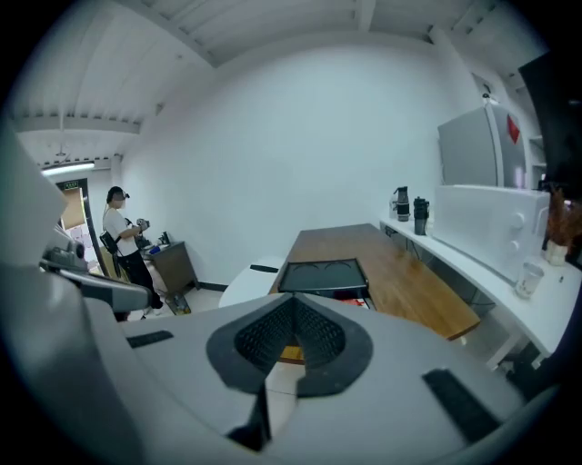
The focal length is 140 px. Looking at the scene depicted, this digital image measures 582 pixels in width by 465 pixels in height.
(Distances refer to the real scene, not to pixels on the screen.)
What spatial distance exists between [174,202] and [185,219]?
30.6 centimetres

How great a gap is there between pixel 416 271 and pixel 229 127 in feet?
5.46

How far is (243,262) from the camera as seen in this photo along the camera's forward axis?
1.42 m

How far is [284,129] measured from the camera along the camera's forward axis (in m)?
0.99

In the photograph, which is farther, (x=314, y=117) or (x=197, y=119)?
(x=197, y=119)

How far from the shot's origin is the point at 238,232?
4.354 feet

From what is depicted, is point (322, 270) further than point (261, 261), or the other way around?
point (261, 261)

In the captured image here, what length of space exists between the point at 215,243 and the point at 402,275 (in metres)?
1.64

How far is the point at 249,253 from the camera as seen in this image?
1.37 metres

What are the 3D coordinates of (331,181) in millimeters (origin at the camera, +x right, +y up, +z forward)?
(305, 379, 1029)

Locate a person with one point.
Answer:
(122, 243)

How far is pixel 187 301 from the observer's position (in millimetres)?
1423

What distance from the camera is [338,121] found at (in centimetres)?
88.4

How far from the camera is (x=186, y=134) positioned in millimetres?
1155

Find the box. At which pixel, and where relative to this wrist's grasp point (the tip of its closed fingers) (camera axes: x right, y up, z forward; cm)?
[323, 273], offset (9.9, -8.1, 29.0)

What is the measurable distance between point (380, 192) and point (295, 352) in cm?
114.9

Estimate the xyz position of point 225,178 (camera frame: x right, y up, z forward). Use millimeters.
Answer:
(-641, 488, 1203)

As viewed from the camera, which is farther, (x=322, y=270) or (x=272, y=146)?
(x=272, y=146)

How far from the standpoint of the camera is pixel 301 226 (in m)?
1.18
